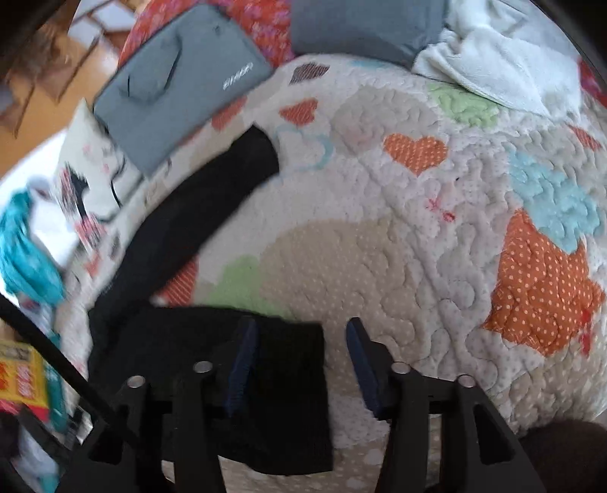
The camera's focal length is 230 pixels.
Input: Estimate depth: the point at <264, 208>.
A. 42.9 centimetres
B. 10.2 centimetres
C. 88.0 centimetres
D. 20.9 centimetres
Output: D
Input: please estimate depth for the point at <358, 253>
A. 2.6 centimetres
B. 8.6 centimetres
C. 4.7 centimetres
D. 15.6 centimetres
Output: D
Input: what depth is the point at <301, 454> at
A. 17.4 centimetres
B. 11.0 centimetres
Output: B
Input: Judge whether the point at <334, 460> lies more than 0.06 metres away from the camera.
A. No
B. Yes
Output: B
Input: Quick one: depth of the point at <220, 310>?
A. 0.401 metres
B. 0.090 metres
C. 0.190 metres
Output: C
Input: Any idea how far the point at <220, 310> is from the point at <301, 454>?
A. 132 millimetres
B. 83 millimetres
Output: A
